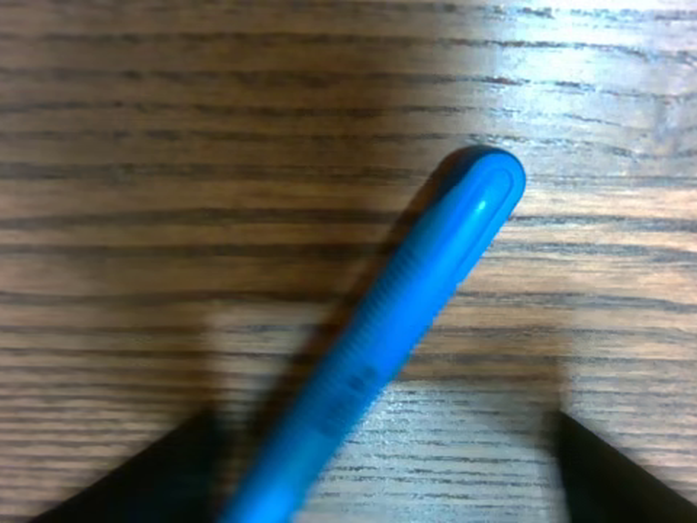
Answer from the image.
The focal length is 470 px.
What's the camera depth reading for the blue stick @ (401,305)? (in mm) It's about 70 millimeters away.
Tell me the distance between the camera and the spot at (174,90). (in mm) Estimated at 77 millimeters.
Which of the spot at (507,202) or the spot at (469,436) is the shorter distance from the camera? The spot at (507,202) is nearer.
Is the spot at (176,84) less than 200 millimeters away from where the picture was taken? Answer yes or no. yes
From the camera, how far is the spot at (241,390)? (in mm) Close to 96 millimeters.
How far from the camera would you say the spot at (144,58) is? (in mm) Maybe 76 millimeters.
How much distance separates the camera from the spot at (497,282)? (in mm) About 83 millimeters.
